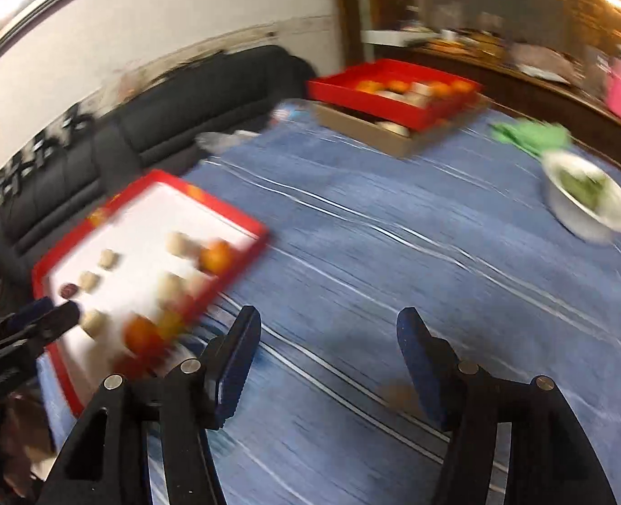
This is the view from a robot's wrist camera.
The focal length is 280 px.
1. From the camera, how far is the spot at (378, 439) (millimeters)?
roughly 147 millimeters
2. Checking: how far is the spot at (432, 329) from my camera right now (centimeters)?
roughly 19.2 centimeters
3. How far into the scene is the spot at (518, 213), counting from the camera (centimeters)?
roughly 25.4 centimeters
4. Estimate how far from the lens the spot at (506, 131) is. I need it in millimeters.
roughly 352 millimeters
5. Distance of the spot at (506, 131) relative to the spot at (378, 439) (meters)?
roughly 0.480 meters
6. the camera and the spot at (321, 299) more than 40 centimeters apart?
no
